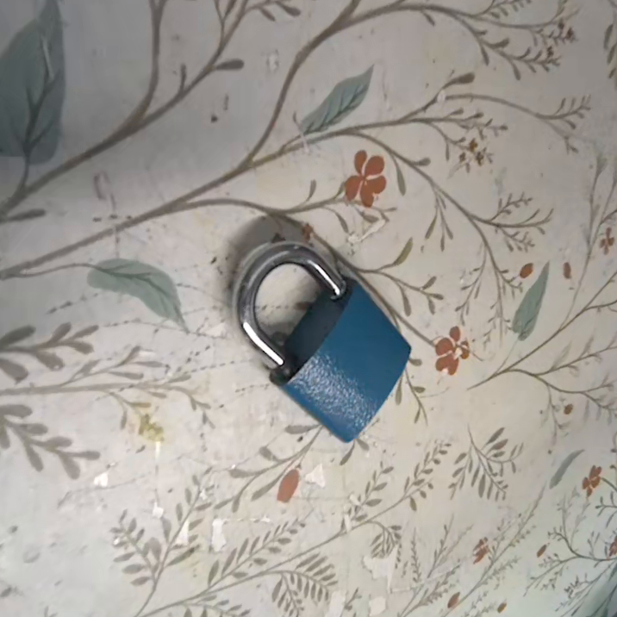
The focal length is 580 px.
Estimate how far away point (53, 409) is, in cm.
13.6
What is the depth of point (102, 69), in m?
0.125
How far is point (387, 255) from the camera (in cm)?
19.1
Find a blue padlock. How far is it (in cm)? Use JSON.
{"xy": [341, 361], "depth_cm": 17.0}
